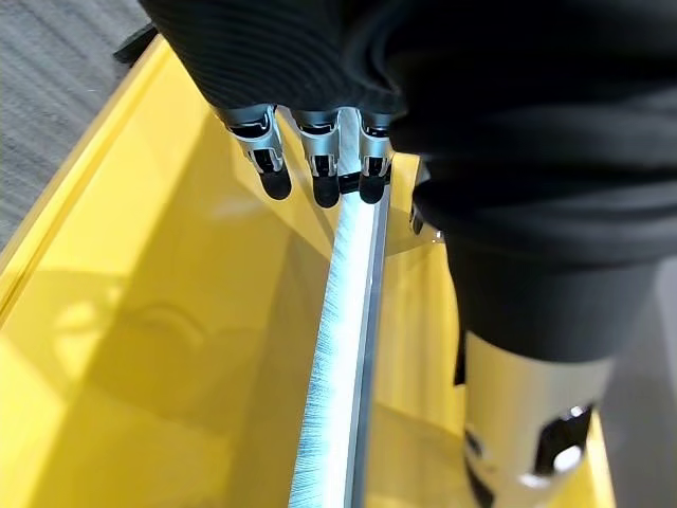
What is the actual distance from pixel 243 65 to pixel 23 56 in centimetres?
84.8

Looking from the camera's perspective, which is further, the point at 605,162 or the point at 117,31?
the point at 117,31

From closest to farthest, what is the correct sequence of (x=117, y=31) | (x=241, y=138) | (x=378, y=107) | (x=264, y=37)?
(x=264, y=37) < (x=378, y=107) < (x=241, y=138) < (x=117, y=31)

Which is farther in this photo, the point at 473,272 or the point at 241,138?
the point at 241,138

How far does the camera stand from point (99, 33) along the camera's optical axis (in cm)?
71.4

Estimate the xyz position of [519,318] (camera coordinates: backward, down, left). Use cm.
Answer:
(-6.1, 0.8, -3.2)

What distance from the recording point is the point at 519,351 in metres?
0.064

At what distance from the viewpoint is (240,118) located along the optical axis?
116 millimetres

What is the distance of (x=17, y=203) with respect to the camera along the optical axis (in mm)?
526

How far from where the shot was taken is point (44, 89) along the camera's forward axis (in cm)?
61.3

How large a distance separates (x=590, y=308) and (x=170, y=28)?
0.319 ft

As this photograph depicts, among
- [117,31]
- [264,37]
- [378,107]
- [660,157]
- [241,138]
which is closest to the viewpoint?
[660,157]

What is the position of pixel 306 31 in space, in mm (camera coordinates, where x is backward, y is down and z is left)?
(-63, -46, 8)

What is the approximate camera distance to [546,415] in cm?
6.7

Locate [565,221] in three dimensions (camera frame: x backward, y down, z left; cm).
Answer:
(-5.1, -0.8, -3.3)

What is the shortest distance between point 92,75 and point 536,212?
3.058 feet

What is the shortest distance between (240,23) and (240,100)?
1.06 inches

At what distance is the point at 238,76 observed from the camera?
0.263ft

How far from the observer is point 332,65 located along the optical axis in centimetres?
7.1

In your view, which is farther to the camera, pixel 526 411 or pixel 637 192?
pixel 526 411

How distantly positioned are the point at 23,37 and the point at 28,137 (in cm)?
20.4

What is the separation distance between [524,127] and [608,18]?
0.047ft

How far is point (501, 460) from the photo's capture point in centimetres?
7.6
